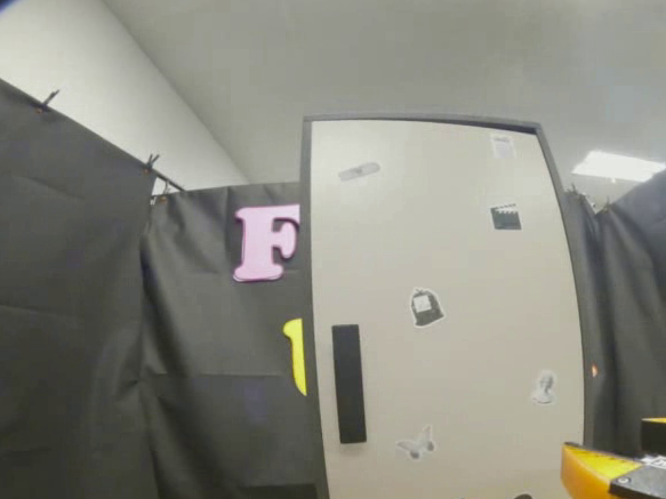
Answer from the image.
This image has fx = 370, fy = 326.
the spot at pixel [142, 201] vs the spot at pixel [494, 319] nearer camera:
The spot at pixel [494, 319].
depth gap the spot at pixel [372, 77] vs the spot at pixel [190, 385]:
44 in.
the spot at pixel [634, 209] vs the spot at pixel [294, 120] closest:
The spot at pixel [634, 209].
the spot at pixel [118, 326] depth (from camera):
42 in.
